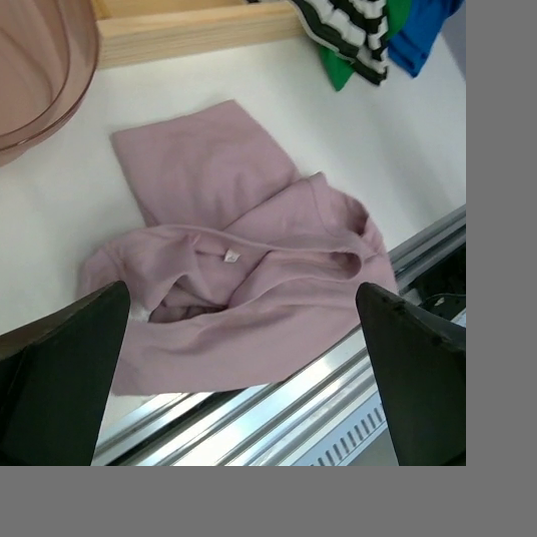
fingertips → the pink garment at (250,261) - 9.2 inches.
